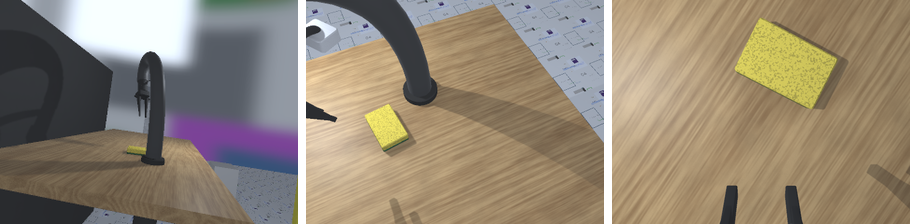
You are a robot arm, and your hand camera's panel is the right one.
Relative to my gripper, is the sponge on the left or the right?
right
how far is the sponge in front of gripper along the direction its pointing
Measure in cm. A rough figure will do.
17
